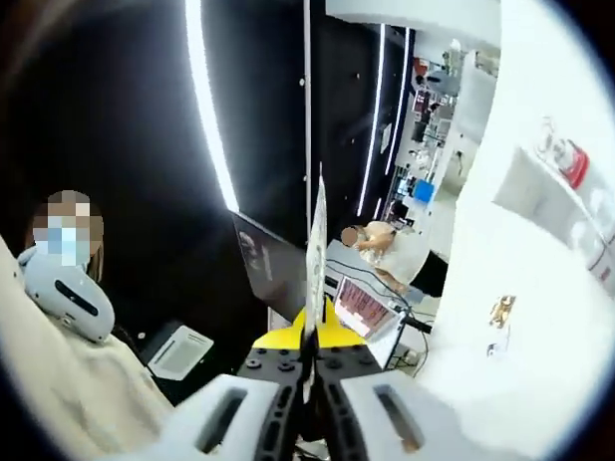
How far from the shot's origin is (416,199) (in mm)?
2683

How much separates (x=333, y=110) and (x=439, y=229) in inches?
97.17

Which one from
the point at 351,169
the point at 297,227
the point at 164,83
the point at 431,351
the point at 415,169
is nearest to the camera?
the point at 431,351

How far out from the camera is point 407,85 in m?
4.01

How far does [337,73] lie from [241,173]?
228.5cm

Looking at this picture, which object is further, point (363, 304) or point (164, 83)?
point (164, 83)

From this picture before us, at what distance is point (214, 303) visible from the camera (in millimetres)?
2681

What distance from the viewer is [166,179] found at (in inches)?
61.80

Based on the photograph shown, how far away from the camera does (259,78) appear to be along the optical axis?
1.77 meters

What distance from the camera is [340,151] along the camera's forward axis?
3.73 metres

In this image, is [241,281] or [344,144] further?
[344,144]

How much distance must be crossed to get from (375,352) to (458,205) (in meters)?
0.87

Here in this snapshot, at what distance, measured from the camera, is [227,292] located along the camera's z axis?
2826mm

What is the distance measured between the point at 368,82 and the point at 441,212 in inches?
120.97

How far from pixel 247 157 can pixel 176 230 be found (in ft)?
3.68

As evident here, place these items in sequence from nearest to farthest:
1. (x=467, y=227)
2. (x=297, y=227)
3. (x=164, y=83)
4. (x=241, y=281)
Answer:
(x=467, y=227), (x=164, y=83), (x=241, y=281), (x=297, y=227)

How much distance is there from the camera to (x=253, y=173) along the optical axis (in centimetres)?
240.6

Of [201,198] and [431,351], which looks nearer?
[431,351]

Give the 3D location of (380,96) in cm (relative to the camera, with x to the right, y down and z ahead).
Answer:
(164.0, -306.0, 383.0)

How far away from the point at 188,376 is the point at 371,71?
6877 mm

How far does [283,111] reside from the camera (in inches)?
89.55

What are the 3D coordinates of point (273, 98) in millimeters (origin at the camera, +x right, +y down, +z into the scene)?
(-395, -1537, 2055)

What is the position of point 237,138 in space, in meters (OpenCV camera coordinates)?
(-0.741, -0.975, 1.989)
